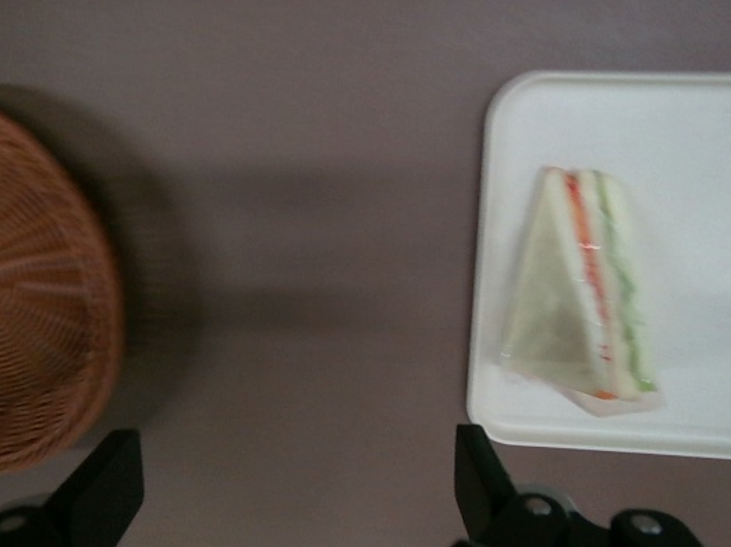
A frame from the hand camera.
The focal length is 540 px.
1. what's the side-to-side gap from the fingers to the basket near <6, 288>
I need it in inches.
left: 10.4
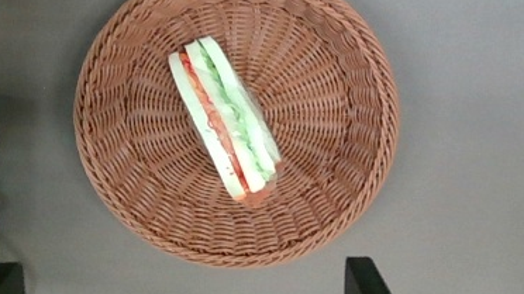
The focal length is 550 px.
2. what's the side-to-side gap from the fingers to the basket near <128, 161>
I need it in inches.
left: 4.5
